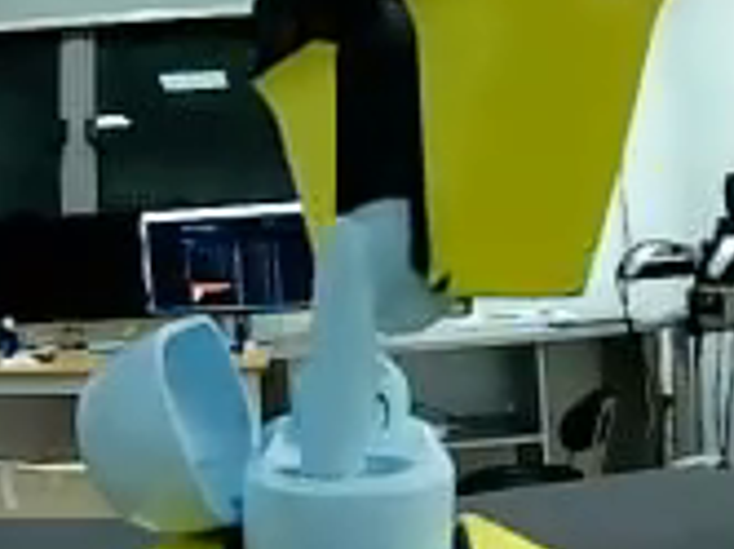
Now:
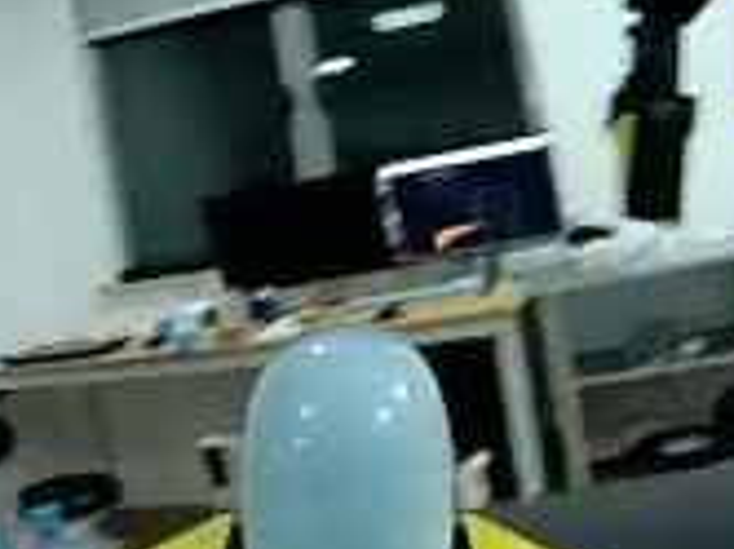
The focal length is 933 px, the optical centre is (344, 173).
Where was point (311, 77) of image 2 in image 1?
[87, 116]
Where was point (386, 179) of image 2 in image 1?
[148, 225]
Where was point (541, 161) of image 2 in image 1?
[300, 227]
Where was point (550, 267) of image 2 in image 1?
[300, 334]
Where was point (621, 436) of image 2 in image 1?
hidden
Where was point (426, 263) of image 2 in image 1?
[177, 317]
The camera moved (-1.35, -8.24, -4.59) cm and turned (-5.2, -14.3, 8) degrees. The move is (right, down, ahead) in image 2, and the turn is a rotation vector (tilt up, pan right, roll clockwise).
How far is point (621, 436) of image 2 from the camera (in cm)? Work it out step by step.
In image 1: hidden, so can't triangulate
Depth ~ 267.2 cm
